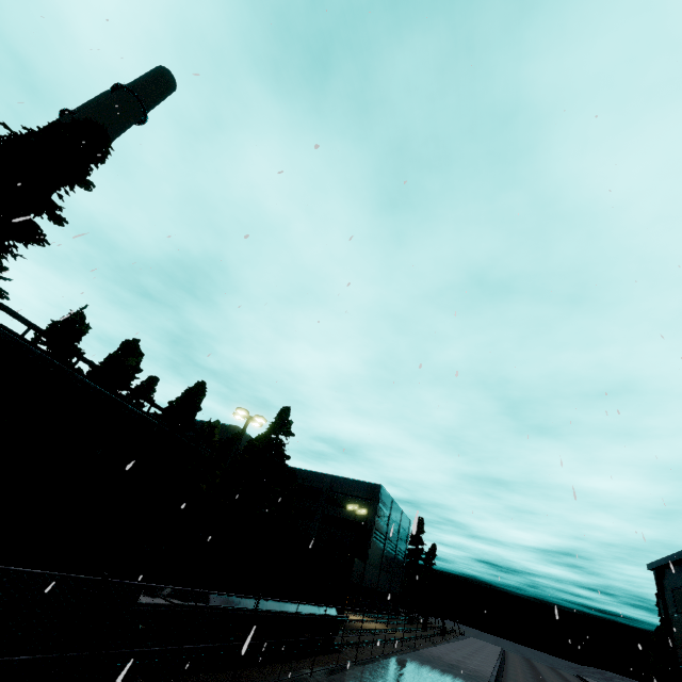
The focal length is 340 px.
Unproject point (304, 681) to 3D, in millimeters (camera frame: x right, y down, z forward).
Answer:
(-1289, 11934, 11953)

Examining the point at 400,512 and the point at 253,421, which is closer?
the point at 253,421

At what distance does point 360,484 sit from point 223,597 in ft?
145

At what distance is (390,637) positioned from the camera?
28188mm

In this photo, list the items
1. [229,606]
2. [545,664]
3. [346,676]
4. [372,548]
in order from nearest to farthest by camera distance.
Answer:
[229,606] < [346,676] < [372,548] < [545,664]

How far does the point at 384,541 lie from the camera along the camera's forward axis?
52.6 m

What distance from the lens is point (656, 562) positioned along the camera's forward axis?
4566 centimetres

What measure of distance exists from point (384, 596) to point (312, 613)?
159ft

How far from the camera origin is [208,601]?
966 cm

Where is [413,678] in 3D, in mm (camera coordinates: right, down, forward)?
(3612, 16690, 16875)

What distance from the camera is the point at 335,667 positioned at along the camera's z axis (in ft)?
49.0

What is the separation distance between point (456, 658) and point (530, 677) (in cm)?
1393

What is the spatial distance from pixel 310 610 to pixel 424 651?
19.4 m

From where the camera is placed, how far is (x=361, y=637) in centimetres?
2356

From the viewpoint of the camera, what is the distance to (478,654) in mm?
37688

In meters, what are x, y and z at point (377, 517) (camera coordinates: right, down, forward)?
(5.34, 25.63, 49.56)

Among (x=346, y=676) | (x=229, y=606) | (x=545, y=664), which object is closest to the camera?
(x=229, y=606)

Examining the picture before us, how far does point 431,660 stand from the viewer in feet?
78.2

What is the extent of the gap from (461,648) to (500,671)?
839 centimetres

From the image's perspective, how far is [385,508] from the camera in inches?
2080

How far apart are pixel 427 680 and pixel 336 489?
35.7 m

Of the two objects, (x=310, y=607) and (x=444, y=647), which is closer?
(x=310, y=607)

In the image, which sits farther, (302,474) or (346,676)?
(302,474)
